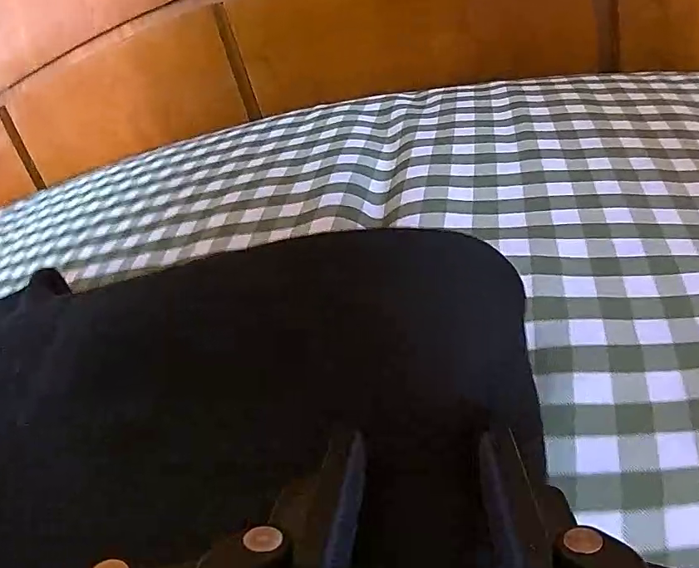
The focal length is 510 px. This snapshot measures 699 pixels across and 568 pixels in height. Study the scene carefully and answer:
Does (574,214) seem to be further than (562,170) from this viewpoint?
No

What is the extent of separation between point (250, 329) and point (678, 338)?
0.168 m

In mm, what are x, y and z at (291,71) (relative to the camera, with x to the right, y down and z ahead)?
(-67, -227, 515)

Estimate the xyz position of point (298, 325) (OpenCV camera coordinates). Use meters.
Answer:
(-0.017, 0.014, 0.172)

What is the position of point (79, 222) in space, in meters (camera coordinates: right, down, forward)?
(-0.276, -0.063, 0.465)

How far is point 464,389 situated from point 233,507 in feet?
0.256

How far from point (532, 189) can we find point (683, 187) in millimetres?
95

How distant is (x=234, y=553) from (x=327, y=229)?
237 millimetres

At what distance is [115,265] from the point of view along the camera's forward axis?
0.360 meters

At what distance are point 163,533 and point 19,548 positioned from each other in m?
0.080

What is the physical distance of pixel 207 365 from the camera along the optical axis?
0.579ft

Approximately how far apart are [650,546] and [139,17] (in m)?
0.631

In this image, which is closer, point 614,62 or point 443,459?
point 443,459

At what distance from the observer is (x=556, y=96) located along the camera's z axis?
37.4 centimetres

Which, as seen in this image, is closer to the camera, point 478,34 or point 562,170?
point 562,170

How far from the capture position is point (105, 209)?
46.2 centimetres

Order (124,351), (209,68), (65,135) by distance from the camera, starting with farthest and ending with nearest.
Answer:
1. (65,135)
2. (209,68)
3. (124,351)

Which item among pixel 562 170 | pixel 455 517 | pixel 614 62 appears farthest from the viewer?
pixel 614 62

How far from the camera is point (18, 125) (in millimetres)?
606

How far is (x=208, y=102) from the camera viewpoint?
1.812 ft

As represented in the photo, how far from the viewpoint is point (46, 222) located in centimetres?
50.9

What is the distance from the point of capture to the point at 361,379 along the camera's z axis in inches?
5.84

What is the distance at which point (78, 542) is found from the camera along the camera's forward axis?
15.1 centimetres
